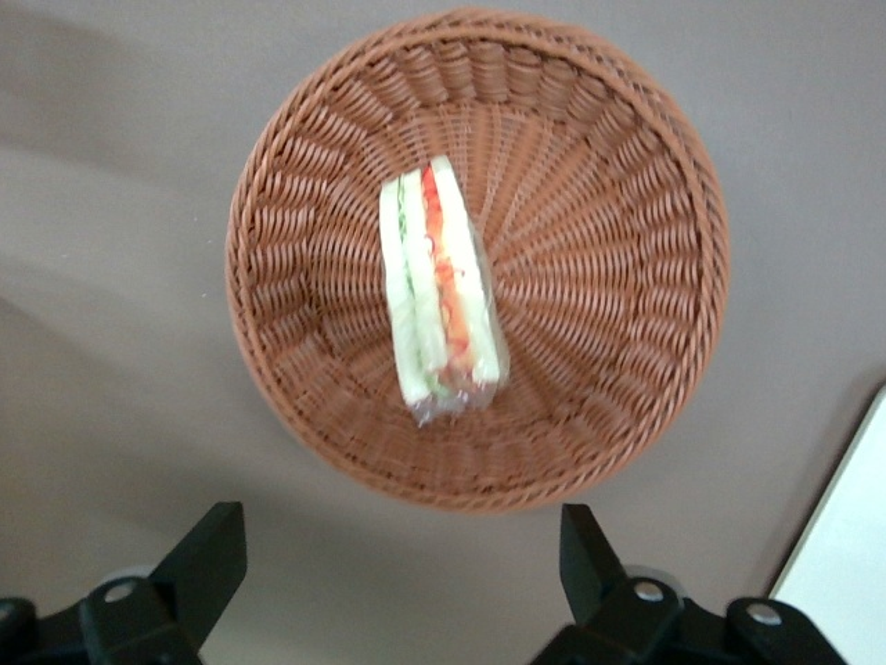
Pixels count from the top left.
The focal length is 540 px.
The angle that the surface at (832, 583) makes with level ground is 0 degrees.
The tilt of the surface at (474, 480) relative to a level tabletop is 56 degrees.
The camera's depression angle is 77 degrees.
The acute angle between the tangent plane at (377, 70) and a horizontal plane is 63 degrees.
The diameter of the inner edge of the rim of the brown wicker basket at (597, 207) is 10.8 inches.
